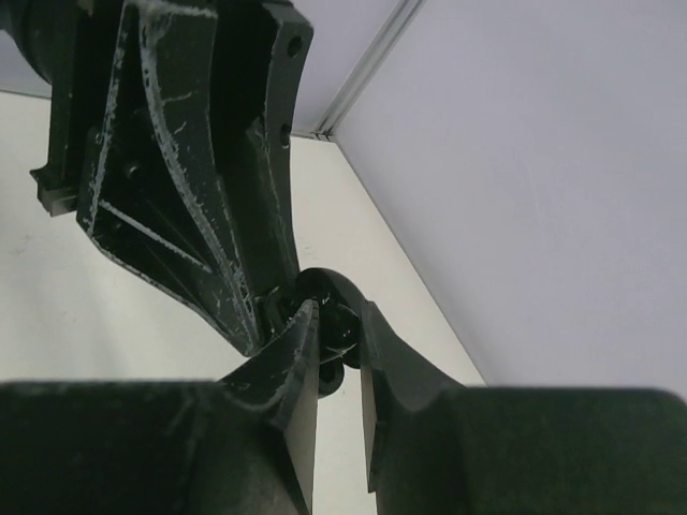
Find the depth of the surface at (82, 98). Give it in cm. approximately 13.5 cm
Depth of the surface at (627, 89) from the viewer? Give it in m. approximately 0.551 m
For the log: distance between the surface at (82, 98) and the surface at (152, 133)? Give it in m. approximately 0.023 m
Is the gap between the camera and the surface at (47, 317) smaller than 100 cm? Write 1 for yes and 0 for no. 1
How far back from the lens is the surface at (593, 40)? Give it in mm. approximately 573 mm
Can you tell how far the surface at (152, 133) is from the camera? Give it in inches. approximately 5.6 in
